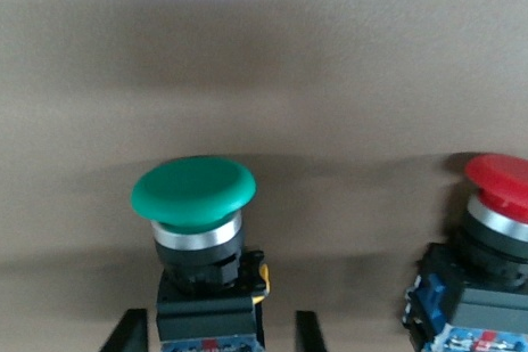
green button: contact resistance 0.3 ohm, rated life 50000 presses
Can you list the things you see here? A green mushroom-shaped push button, a red one, and two dark gripper tips at the bottom edge, against a plain brownish surface.
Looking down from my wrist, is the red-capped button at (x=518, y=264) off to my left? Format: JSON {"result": false}
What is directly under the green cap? A silver metallic ring.
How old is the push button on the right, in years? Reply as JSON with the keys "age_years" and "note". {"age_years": null, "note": "The photo can't show how old the button is."}
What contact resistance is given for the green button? 0.3 ohm
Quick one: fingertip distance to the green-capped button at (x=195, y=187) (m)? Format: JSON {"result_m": 0.063}
